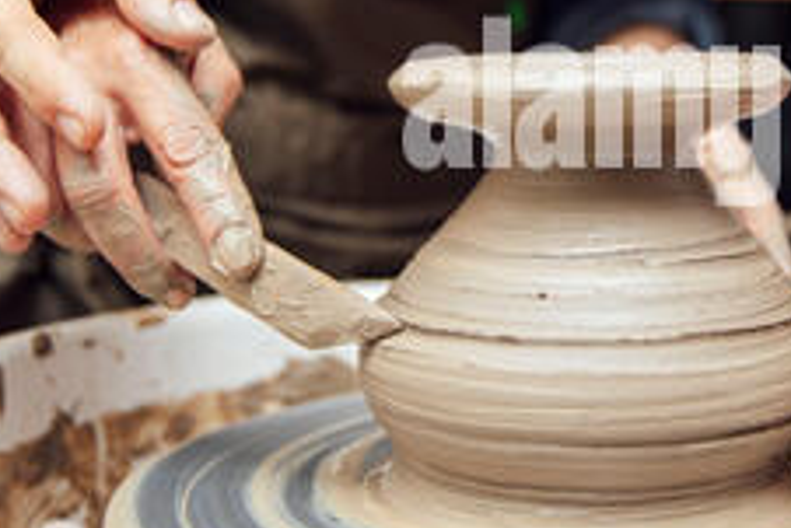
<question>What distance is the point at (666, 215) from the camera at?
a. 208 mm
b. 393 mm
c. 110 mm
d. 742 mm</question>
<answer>d</answer>
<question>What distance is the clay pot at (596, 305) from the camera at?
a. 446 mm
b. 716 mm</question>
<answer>b</answer>
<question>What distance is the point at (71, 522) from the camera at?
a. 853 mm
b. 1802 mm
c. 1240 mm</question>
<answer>a</answer>
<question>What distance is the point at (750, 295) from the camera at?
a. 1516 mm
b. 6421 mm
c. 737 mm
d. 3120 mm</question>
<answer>c</answer>
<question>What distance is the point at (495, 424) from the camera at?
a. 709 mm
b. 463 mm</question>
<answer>a</answer>
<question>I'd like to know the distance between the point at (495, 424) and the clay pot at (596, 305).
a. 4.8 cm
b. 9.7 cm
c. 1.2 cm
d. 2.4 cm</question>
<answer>a</answer>
